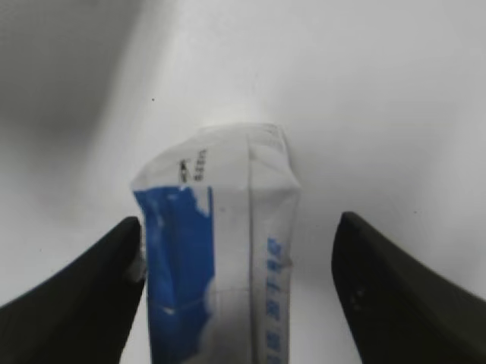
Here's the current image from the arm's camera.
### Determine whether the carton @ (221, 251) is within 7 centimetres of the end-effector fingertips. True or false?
true

